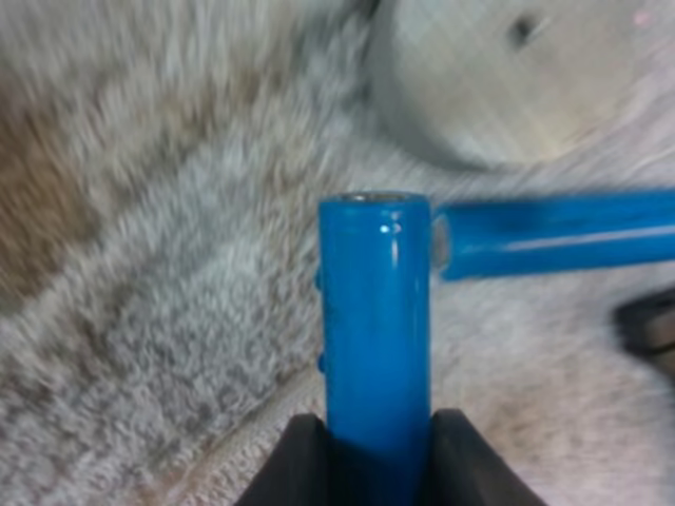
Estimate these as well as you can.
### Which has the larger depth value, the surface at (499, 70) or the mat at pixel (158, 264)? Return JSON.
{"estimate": "mat at pixel (158, 264)"}

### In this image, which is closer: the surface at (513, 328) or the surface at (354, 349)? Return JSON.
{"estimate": "surface at (354, 349)"}

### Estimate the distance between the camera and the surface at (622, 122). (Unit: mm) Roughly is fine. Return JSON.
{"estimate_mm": 159}

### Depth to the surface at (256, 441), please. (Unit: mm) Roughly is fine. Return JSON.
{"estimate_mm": 153}

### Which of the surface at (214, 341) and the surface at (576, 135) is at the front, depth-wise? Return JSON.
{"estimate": "surface at (576, 135)"}

